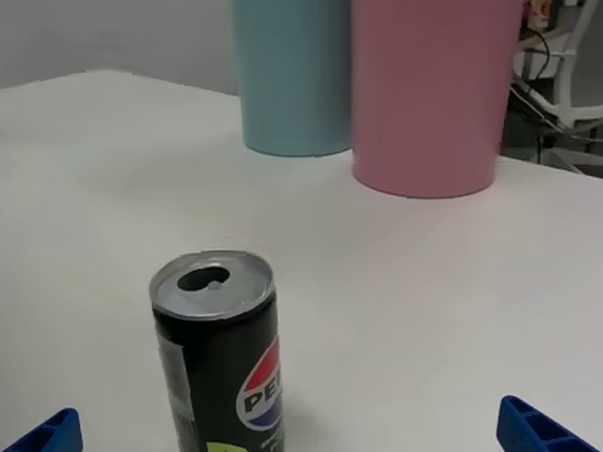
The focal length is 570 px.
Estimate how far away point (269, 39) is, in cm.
59.7
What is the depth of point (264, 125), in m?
0.654
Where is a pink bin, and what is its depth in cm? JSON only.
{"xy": [430, 62], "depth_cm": 47.9}
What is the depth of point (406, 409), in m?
0.306
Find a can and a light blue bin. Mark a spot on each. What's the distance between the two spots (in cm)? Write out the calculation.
Can: pixel (218, 368), depth ≈ 22.5 cm
Light blue bin: pixel (292, 43), depth ≈ 59.3 cm
Offset in the image plane ≈ 27.5 cm
Depth offset = 59.3 − 22.5 = 36.8 cm
Straight-line distance = √(offset in the image plane² + depth offset²) = √(27.5² + 36.8²) = 45.9 cm
